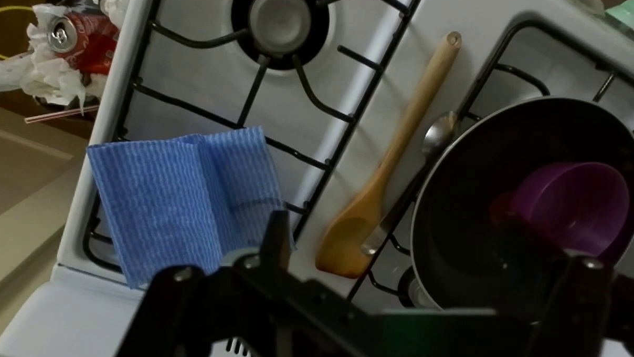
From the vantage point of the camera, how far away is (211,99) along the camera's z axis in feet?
1.34

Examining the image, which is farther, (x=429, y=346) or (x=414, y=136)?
(x=414, y=136)

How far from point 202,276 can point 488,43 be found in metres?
0.40

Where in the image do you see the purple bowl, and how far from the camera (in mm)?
[576,208], 442 mm

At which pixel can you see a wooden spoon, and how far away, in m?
(370, 201), 0.444 m

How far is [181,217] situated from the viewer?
398 mm

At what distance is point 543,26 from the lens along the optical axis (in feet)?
1.33

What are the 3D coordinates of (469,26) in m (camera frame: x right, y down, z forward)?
(0.157, -0.156, 0.398)

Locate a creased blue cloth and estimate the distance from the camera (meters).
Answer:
(171, 202), 0.395 meters

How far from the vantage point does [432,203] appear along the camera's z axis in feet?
1.39

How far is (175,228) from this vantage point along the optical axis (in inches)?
15.95

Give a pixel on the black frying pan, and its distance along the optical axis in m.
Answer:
(465, 224), 0.453 m

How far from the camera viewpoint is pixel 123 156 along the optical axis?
0.37 m

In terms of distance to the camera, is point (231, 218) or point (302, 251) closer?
point (231, 218)

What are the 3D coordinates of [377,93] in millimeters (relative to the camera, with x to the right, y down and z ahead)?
(65, -91, 415)

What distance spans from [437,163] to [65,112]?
58.5 centimetres

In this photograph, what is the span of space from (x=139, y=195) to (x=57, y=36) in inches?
13.78

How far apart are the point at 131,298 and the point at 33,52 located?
0.42 metres

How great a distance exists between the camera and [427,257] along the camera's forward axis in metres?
0.43

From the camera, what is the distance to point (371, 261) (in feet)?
1.62
